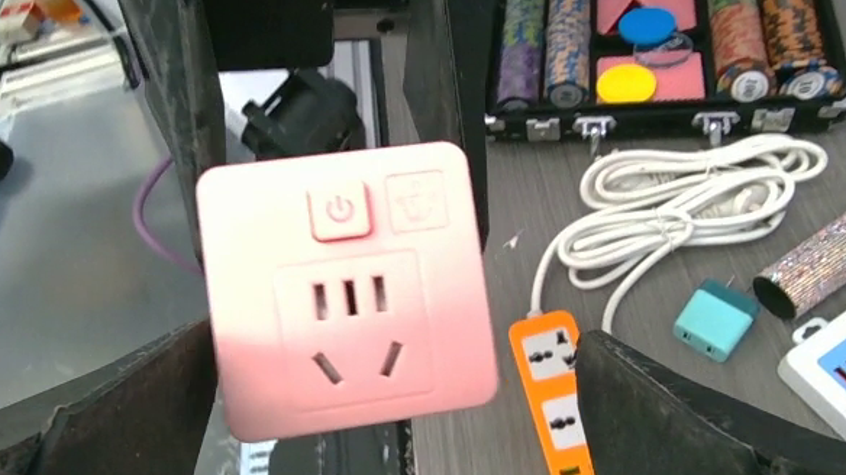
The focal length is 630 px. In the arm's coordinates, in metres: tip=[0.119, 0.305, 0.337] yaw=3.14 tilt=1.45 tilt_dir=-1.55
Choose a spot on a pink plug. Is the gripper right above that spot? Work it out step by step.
Pink plug: pixel (342, 249)
Going straight down, the gripper lands at: (394, 336)
Gap right in the image ≈ -0.005 m
Gap up in the image ≈ 0.008 m
Image right, in the arm's axes = (cos(yaw), sin(yaw)) = (cos(3.14), sin(3.14)) = (-1.000, 0.002)
Image up, in the arm's axes = (-sin(yaw), cos(yaw)) = (-0.002, -1.000)
Move = gap right × image right + gap up × image up = -0.005 × (-1.000, 0.002) + 0.008 × (-0.002, -1.000) = (0.005, -0.008) m
New position = tip + move = (0.119, 0.305) + (0.005, -0.008) = (0.124, 0.297) m
Distance to move = √(0.005² + (-0.008)²) = 0.009 m
Lined up (within 0.02 m)? 0.009 < 0.02, so yes
